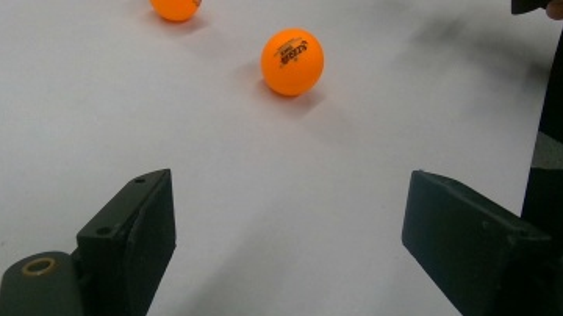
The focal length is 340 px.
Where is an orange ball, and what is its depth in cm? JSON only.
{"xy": [293, 55], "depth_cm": 19.8}
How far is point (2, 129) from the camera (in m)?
0.170
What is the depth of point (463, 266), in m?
0.080
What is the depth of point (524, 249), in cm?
6.7
